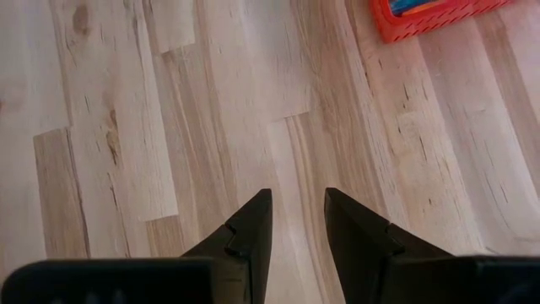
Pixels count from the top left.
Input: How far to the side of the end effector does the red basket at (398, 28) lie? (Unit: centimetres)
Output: right: 7.4
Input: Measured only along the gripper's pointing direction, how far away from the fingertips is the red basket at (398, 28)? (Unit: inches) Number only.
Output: 4.4
